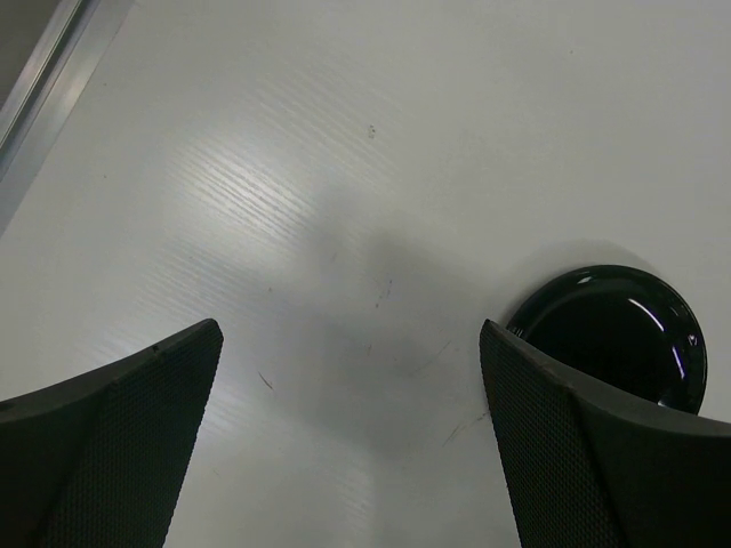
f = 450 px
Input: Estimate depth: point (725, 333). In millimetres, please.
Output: 312
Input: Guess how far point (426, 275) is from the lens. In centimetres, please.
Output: 28.6
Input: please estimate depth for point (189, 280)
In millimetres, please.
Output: 271
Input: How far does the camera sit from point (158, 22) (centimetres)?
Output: 25.6
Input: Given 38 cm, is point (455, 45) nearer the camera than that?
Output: Yes
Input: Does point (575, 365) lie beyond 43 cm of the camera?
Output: No
